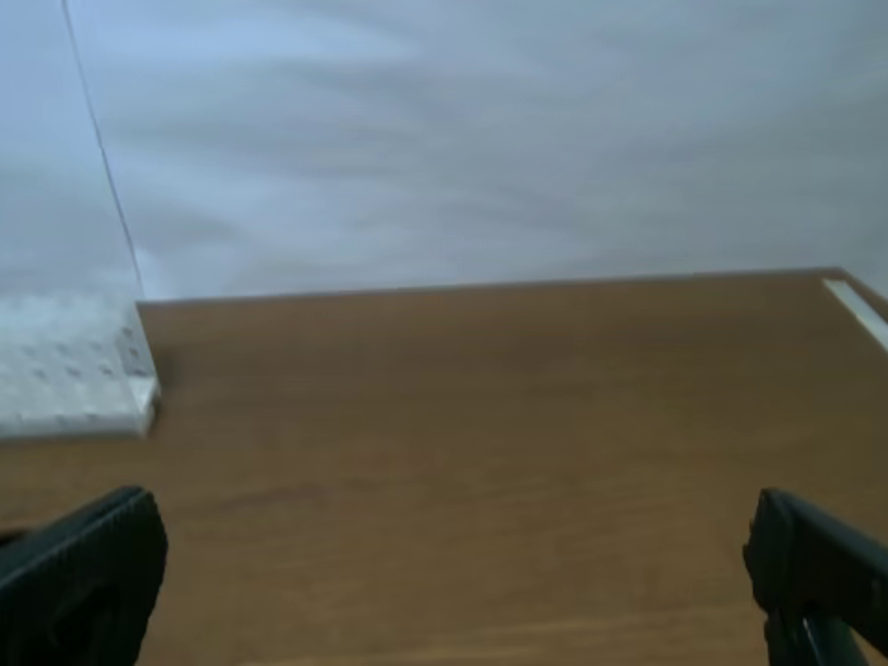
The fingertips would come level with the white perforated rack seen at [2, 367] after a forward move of 9 in.
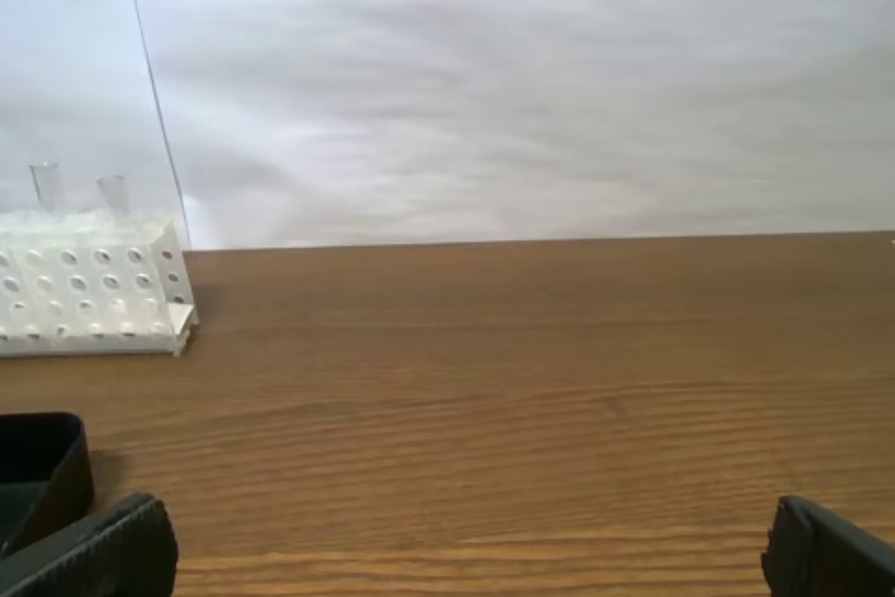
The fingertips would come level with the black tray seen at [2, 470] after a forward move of 6 in.
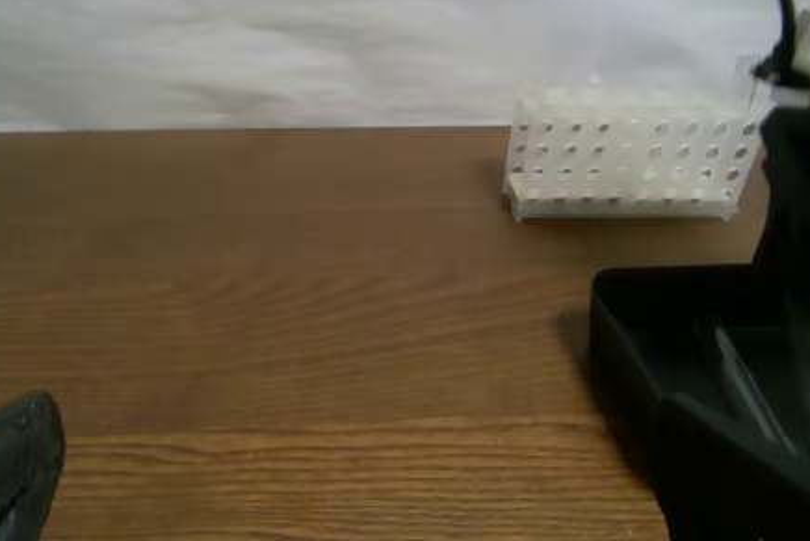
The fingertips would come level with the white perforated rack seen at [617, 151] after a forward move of 14 in.
